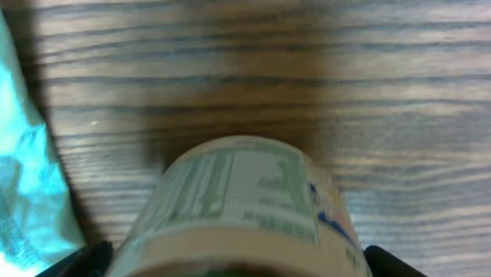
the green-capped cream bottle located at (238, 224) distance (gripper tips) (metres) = 0.04
